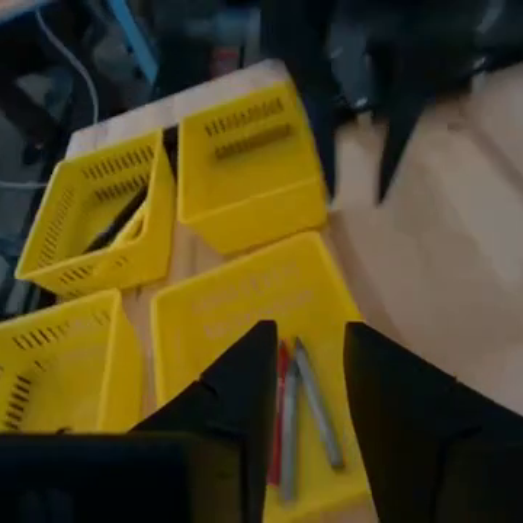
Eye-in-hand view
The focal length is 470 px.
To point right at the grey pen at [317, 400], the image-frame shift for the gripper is down.
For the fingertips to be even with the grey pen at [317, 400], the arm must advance 13.3 cm.
